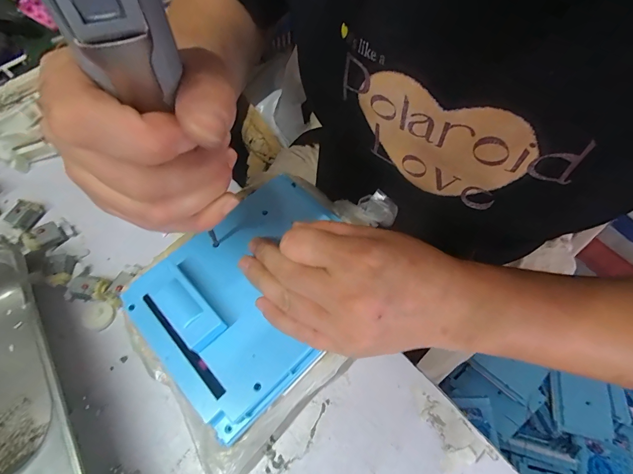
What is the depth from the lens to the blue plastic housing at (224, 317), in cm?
23.2
